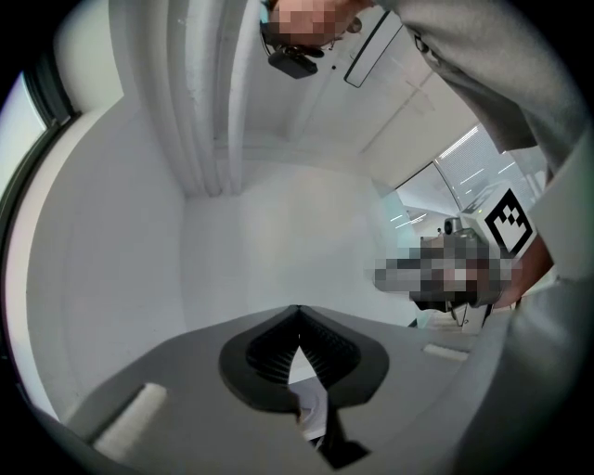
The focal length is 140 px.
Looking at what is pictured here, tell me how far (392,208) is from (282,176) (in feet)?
5.486

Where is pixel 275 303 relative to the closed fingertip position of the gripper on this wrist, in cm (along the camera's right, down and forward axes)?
(-17.6, 45.7, 90.6)

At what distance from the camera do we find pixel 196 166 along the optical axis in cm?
79.4

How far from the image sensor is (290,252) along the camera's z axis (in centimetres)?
117.0

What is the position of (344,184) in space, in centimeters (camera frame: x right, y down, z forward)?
(59.8, -67.3, 164.8)

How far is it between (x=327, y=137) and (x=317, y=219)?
4.693 feet

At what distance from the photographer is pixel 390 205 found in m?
1.873

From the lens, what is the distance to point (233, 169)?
0.924m

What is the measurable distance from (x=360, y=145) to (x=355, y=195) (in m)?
1.149

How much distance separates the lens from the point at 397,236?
1.723 meters

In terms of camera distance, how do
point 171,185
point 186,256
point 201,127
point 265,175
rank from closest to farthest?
point 201,127, point 171,185, point 186,256, point 265,175

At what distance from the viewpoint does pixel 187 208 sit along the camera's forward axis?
3.269ft

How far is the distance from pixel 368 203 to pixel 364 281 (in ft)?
3.258

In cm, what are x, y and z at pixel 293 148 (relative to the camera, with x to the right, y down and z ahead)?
(-4.1, -110.0, 156.7)

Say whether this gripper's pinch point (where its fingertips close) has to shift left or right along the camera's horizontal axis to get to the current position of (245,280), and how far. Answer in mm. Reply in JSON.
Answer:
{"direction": "left", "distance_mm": 397}

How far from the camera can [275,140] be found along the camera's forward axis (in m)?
1.522

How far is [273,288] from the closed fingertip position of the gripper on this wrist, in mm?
1015

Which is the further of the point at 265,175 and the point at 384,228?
the point at 384,228

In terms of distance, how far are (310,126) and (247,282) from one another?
2.035 m

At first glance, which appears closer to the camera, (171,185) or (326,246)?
(171,185)

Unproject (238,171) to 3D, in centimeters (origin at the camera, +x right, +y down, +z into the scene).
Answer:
(-43.8, -50.3, 95.9)

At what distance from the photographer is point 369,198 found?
68.34 inches

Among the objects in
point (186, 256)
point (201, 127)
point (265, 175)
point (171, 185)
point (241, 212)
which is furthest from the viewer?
point (265, 175)

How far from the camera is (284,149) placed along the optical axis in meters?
1.515

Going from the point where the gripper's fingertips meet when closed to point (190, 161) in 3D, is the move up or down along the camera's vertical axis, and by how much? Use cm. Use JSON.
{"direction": "up", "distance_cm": 56.4}

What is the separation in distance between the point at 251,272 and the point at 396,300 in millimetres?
1644
